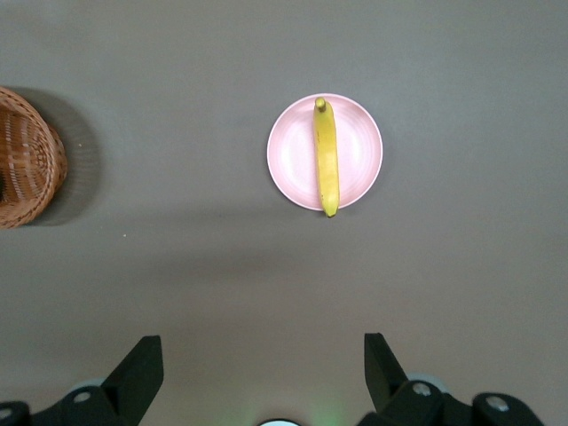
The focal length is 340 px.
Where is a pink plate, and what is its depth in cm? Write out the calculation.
Position in the image: (290, 150)
Edges: (267, 158), (380, 144)
Size in pixels = √((380 − 267)² + (158 − 144)²) = 114 px
True size ≈ 19.4 cm
Depth = focal length × true size ÷ size in pixels = 340 × 19.4 ÷ 114 = 57.9 cm
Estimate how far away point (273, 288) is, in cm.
65.5
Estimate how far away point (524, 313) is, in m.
0.64
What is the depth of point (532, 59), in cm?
56.1
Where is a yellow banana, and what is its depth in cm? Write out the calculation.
Position in the image: (324, 120)
Edges: (322, 97), (331, 217)
Size in pixels = √((331 − 322)² + (217 − 97)²) = 120 px
True size ≈ 19.6 cm
Depth = focal length × true size ÷ size in pixels = 340 × 19.6 ÷ 120 = 55.5 cm
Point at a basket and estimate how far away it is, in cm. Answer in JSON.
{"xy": [32, 153], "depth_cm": 61.7}
